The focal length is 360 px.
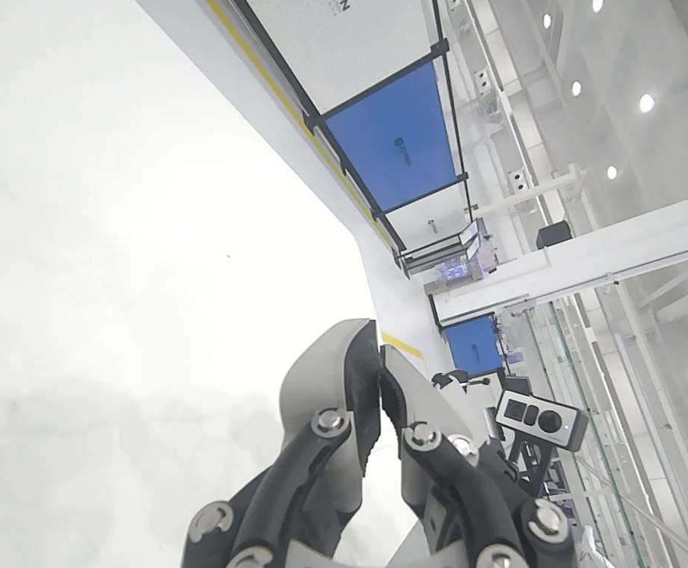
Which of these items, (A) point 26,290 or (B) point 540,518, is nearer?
(B) point 540,518

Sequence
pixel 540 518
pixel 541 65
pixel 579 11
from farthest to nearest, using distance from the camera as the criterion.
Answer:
pixel 541 65
pixel 579 11
pixel 540 518

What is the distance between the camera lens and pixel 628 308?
3.62 meters

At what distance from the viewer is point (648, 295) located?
3.50 meters

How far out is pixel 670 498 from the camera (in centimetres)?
327.2

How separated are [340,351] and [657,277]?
15.335 feet

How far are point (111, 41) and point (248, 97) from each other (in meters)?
1.70

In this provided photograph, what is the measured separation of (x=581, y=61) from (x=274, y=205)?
5.20m

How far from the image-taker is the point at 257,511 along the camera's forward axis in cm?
6.7

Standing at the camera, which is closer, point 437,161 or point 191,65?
point 191,65

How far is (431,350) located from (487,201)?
85.56 inches

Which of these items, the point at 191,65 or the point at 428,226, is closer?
the point at 191,65

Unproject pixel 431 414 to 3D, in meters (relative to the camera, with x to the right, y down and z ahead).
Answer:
(0.026, 0.038, 0.093)

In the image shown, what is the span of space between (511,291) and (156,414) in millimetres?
3467

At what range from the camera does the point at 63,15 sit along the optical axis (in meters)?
0.28

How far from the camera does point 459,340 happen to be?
3.63 metres

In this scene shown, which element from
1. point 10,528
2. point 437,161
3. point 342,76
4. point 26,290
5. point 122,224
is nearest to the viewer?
point 10,528

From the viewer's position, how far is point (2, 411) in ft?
0.51

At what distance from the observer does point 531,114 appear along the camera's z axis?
194.62 inches

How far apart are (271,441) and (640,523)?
18.101ft

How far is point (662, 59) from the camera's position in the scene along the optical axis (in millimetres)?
2992

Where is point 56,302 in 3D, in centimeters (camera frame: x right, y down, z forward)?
(-15.2, 1.1, 19.5)

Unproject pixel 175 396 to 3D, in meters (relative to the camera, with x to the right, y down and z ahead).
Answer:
(-0.114, 0.077, 0.232)
